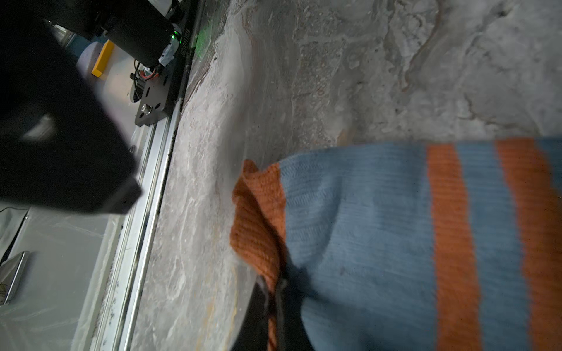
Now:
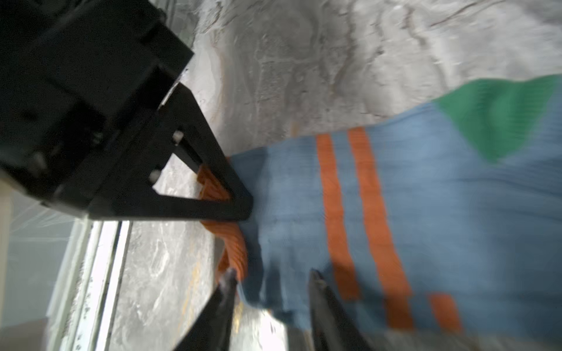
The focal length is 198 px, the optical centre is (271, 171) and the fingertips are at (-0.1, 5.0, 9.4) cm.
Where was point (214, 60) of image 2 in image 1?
[245, 45]
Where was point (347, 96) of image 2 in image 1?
[434, 89]
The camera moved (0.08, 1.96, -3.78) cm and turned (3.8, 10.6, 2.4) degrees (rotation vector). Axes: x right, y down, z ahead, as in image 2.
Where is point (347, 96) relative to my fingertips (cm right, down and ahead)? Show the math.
Same point in image 1: (434, 89)
Lens distortion: small
Without the rotation = (434, 89) rotated by (-3.8, -10.6, -2.4) degrees = (375, 107)
Shift in x = 375 − 347 = 28 px
Pixels from centre = 375 − 271 = 104 px
Depth = (focal length × move right − pixels from centre × move ahead) ÷ shift = (198 × 0.08 − 104 × (-3.78)) ÷ 28 = (15.84 − (-393.12)) ÷ 28 = 408.96 ÷ 28 = 14.6 cm
Right of the camera ≈ 5.7 cm
Down from the camera ≈ -5.2 cm
Offset = (right, down, depth) − fingertips = (5.7, -5.2, 14.6) − (-0.1, 5.0, 9.4) = (5.8, -10.2, 5.2) cm
Between the fingers? no
